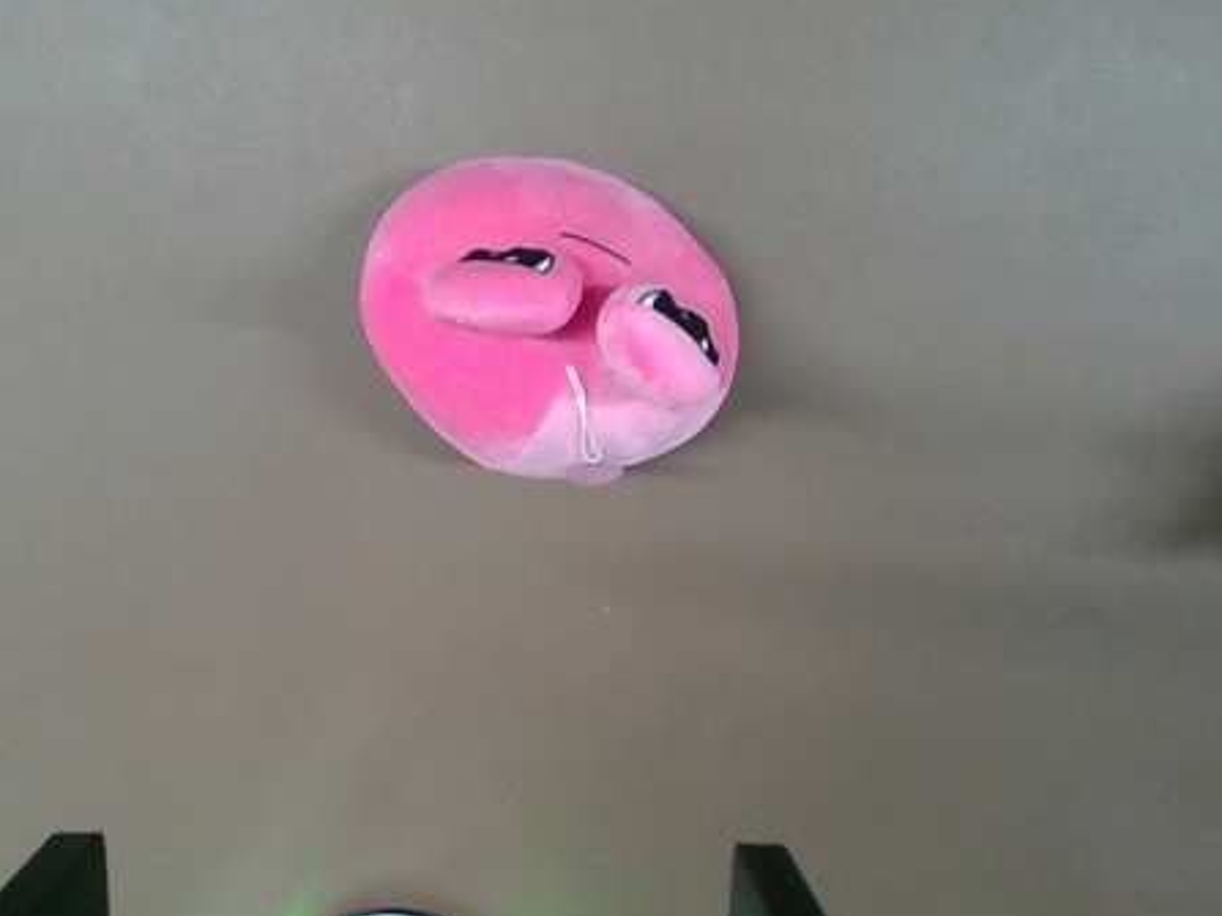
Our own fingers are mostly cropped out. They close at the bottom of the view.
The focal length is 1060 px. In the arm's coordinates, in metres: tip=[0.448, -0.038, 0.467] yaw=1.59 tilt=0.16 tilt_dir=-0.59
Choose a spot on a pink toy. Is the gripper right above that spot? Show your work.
Pink toy: at (548, 318)
Where the gripper would land: (531, 476)
Offset right in the image ≈ 0.012 m
Offset up in the image ≈ 0.079 m
Image right, in the arm's axes = (cos(yaw), sin(yaw)) = (cos(1.59), sin(1.59)) = (-0.019, 1.000)
Image up, in the arm's axes = (-sin(yaw), cos(yaw)) = (-1.000, -0.019)
Move = offset right × image right + offset up × image up = 0.012 × (-0.019, 1.000) + 0.079 × (-1.000, -0.019) = (-0.079, 0.010) m
New position = tip + move = (0.448, -0.038) + (-0.079, 0.010) = (0.369, -0.028) m
Length of the move = √((-0.079)² + 0.010²) = 0.080 m
Lined up (within 0.02 m)? 0.080 ≥ 0.02, so no
